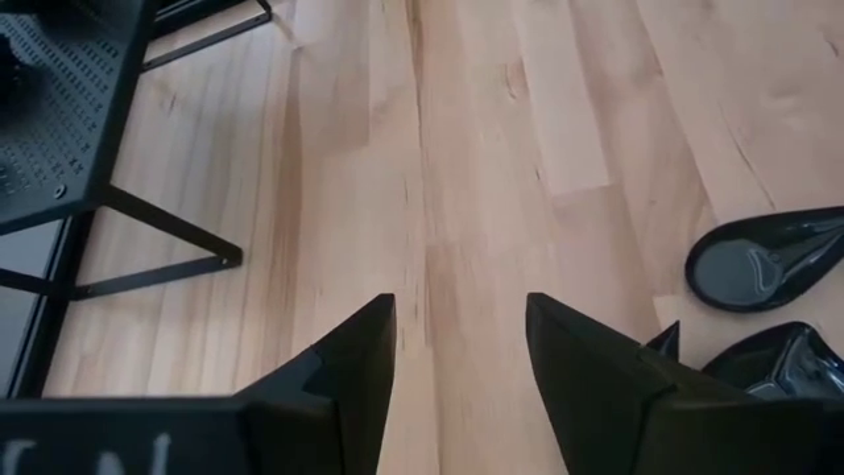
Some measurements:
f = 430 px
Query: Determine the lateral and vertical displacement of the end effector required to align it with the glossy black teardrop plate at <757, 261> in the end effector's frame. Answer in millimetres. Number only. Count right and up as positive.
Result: [170, -33]
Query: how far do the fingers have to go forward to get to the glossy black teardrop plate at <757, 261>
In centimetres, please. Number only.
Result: 11.6
